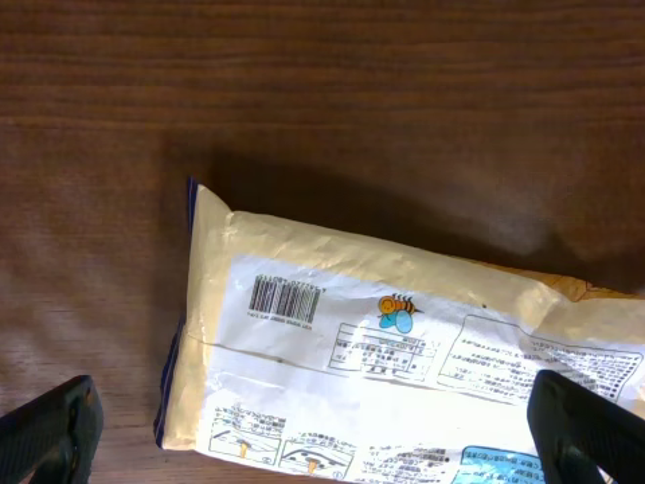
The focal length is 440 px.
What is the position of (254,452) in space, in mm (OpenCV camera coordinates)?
(-30, 91, 188)

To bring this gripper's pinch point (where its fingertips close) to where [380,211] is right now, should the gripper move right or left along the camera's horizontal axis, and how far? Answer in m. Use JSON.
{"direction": "right", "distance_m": 0.027}

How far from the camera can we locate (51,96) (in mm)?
171

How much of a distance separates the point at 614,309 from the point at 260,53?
0.176 m

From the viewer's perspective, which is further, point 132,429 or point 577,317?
point 132,429

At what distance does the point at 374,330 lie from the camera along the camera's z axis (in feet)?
0.562

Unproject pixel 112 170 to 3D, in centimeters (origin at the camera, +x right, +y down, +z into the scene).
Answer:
(-8.8, -3.0, 18.2)

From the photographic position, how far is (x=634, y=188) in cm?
19.4

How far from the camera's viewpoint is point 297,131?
0.180 metres

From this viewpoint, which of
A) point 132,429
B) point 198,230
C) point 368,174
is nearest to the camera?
point 198,230

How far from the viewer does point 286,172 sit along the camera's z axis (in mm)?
185

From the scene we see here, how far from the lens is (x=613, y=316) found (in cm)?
17.7

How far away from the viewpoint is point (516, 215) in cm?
19.6

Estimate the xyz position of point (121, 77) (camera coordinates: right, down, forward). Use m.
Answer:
(-0.079, -0.065, 0.170)

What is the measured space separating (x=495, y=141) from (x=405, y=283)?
73 millimetres

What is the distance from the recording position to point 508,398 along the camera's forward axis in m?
0.183

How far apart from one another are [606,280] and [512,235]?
0.054m

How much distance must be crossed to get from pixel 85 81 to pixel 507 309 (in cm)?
19.0

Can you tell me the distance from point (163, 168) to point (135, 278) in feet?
0.174

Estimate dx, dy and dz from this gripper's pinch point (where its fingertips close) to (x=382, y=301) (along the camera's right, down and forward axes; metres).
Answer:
(0.025, -0.011, 0.073)

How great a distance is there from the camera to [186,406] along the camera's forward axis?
0.178m

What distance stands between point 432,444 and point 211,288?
0.388 feet

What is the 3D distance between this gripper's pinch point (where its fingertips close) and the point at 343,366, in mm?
82

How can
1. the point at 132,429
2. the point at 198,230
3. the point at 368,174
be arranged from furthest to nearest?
1. the point at 132,429
2. the point at 368,174
3. the point at 198,230

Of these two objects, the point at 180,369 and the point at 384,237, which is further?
the point at 384,237

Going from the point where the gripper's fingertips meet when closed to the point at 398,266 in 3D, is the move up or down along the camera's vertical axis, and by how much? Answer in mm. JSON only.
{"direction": "up", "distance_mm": 24}
